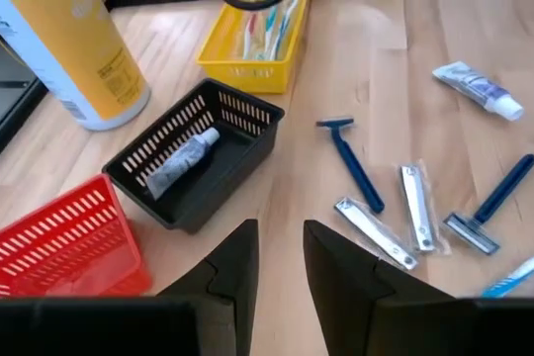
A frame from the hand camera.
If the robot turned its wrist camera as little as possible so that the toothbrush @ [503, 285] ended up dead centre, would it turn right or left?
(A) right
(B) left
(A)
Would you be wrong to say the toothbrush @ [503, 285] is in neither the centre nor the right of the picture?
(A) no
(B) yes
(B)
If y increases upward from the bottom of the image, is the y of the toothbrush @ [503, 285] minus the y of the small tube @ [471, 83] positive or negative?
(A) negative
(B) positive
(A)
